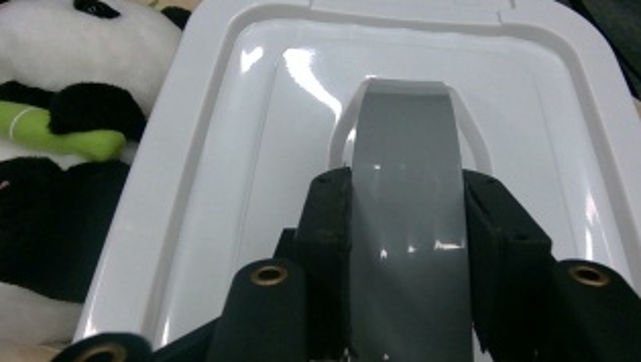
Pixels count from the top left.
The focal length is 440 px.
Prompt: Which one is less deep in the scene, the point at (88, 149) or the point at (123, 76)?
Response: the point at (88, 149)

Prompt: Need depth of the point at (15, 33) from the camera. I need it in mm. A rough figure will do.
Response: 247mm

Prompt: Does the point at (60, 293) appear closer to the camera than the point at (23, 11) in this picture? True or false?
Response: true

